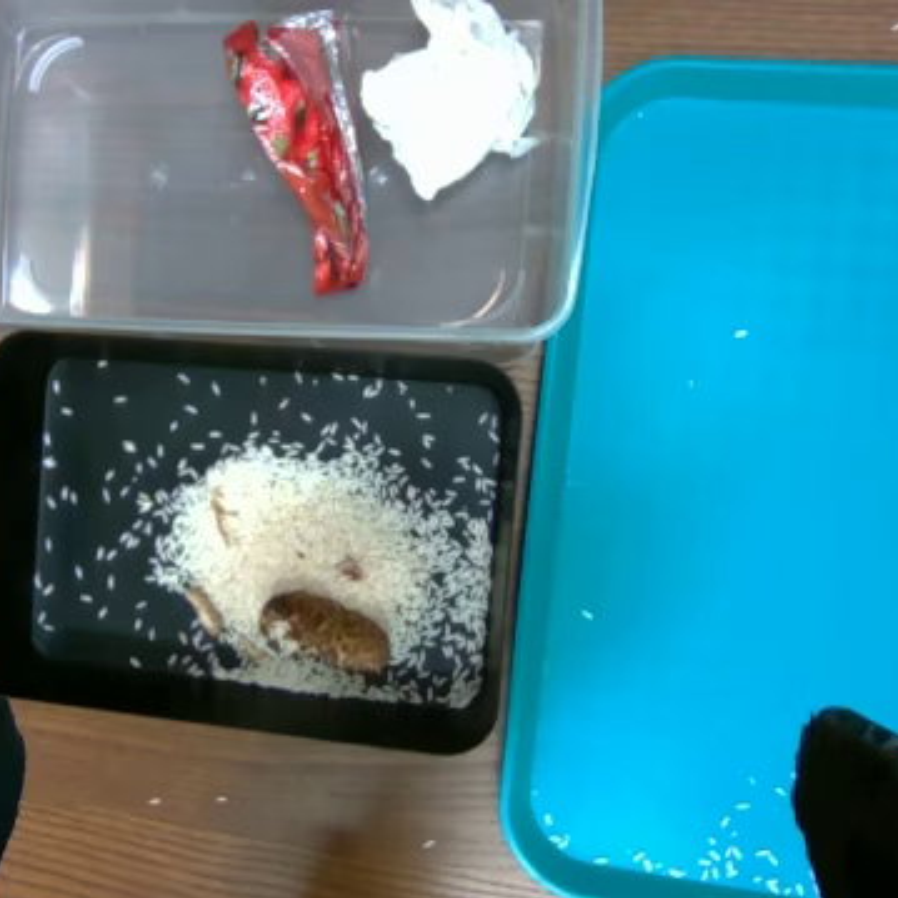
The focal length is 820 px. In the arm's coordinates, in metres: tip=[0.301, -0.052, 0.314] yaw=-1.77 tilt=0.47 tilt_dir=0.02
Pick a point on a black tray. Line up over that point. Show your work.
Black tray: at (56, 654)
Spot straight below the gripper: (481, 519)
Gap right in the picture ≈ -0.231 m
Gap up in the picture ≈ -0.077 m
Picture right, in the arm's axes = (cos(yaw), sin(yaw)) = (cos(-1.77), sin(-1.77)) = (-0.198, -0.980)
Picture up, in the arm's axes = (-sin(yaw), cos(yaw)) = (0.980, -0.198)
Move = gap right × picture right + gap up × picture up = -0.231 × (-0.198, -0.980) + (-0.077) × (0.980, -0.198) = (-0.030, 0.242) m
New position = tip + move = (0.301, -0.052) + (-0.030, 0.242) = (0.271, 0.190) m
Length of the move = √((-0.030)² + 0.242²) = 0.244 m
Lined up before the move (within 0.02 m)? 0.244 ≥ 0.02, so no
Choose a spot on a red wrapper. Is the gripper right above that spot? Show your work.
Red wrapper: at (278, 63)
Spot straight below the gripper: (481, 519)
Gap right in the picture ≈ -0.098 m
Gap up in the picture ≈ 0.221 m
Picture right, in the arm's axes = (cos(yaw), sin(yaw)) = (cos(-1.77), sin(-1.77)) = (-0.198, -0.980)
Picture up, in the arm's axes = (-sin(yaw), cos(yaw)) = (0.980, -0.198)
Move = gap right × picture right + gap up × picture up = -0.098 × (-0.198, -0.980) + 0.221 × (0.980, -0.198) = (0.236, 0.052) m
New position = tip + move = (0.301, -0.052) + (0.236, 0.052) = (0.537, 0.000) m
Length of the move = √(0.236² + 0.052²) = 0.242 m
Lined up (within 0.02 m)? 0.242 ≥ 0.02, so no
